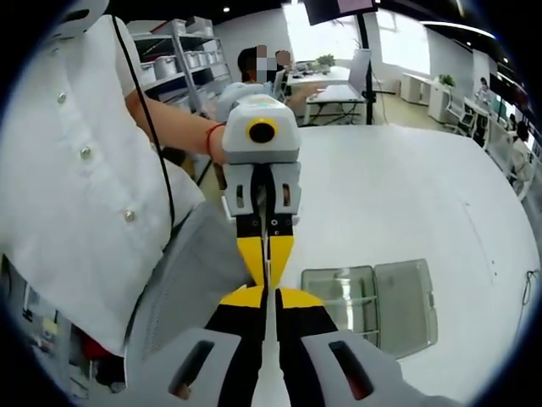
<question>From this vantage point, how far off is the box at (381, 305)? (in centimetres) Digits only.</question>
<answer>20.8</answer>
<question>Is point (204, 315) further back in the scene than point (260, 275)?</question>
<answer>Yes.</answer>
<question>Based on this photo, what's the distance between the box at (381, 305) and point (194, 264)? (in centimetres) Digits only.</question>
<answer>30.0</answer>
<question>Has point (377, 109) got more than 200 cm of space between it and the camera?</question>
<answer>Yes.</answer>
<question>Quick one: depth of point (182, 75)? (in centimetres) Digits only.</question>
<answer>138.1</answer>
<question>I need the actual distance from point (377, 109) to point (182, 75), not the on-screen one. (in centimetres) Digits only.</question>
<answer>321.0</answer>
